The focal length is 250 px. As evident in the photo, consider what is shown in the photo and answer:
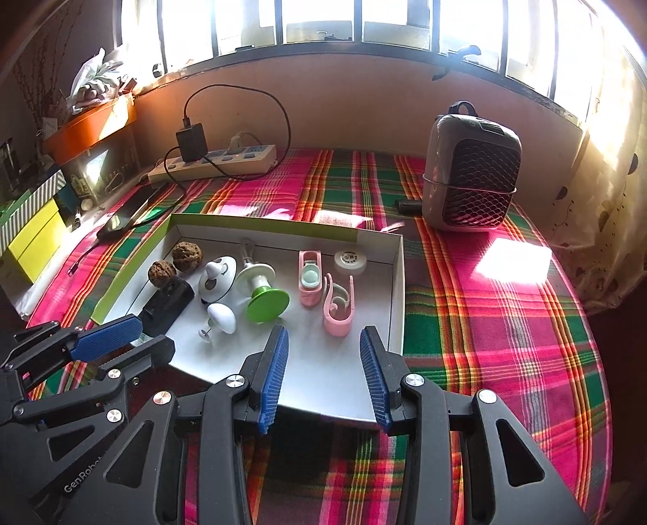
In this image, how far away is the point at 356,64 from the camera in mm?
317

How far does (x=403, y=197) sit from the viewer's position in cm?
31.6

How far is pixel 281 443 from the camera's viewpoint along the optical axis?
12.5 cm

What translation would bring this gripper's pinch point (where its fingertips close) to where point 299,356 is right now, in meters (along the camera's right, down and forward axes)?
(-0.016, 0.023, 0.037)

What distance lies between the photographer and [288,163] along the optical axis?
397 millimetres

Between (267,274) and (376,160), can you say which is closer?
(267,274)

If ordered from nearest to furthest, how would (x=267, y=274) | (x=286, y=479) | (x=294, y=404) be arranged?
(x=286, y=479)
(x=294, y=404)
(x=267, y=274)

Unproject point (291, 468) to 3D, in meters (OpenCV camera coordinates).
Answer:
(-0.018, 0.118, 0.113)

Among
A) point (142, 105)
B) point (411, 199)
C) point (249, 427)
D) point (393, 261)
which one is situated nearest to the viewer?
point (249, 427)

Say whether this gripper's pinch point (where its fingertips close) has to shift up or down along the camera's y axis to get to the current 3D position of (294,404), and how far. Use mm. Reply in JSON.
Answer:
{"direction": "down", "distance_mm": 49}

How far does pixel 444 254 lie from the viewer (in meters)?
0.237

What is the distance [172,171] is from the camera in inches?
14.54

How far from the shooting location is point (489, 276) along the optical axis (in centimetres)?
21.3

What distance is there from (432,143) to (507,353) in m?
0.207

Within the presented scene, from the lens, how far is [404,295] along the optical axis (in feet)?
0.516

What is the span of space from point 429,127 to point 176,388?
0.523m

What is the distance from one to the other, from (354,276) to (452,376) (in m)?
0.116

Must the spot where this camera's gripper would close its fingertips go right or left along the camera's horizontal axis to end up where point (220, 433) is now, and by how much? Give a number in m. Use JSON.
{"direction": "left", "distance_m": 0.029}

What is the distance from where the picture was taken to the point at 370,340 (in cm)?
10.5

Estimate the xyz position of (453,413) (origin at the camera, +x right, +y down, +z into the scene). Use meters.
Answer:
(0.043, 0.047, 0.063)

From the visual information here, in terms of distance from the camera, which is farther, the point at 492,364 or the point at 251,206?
the point at 251,206

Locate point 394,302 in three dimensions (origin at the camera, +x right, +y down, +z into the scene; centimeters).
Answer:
(5.6, 2.4, 18.7)

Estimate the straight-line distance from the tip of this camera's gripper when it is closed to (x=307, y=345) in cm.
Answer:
4.7

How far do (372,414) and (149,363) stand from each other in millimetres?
135

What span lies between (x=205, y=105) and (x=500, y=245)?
0.578 meters

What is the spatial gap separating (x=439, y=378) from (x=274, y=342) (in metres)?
0.120
